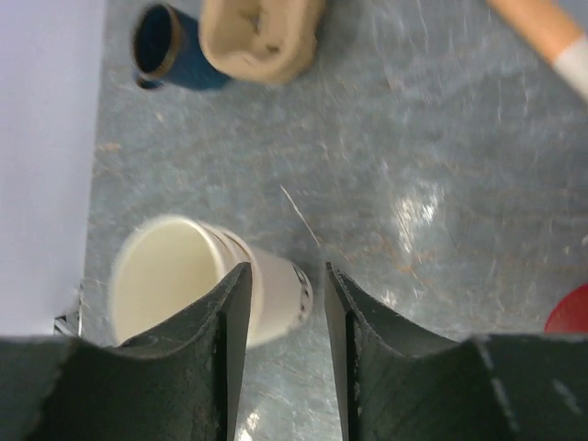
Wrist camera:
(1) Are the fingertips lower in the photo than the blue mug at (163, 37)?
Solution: yes
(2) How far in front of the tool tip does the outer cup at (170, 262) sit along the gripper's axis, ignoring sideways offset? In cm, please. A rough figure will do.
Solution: 5
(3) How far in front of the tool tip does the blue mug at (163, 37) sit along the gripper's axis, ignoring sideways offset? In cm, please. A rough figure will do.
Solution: 28
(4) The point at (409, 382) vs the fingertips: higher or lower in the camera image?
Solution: lower
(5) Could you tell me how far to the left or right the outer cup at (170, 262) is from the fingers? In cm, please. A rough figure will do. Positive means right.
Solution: -8
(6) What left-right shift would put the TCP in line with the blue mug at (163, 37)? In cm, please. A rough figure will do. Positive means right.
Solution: -12
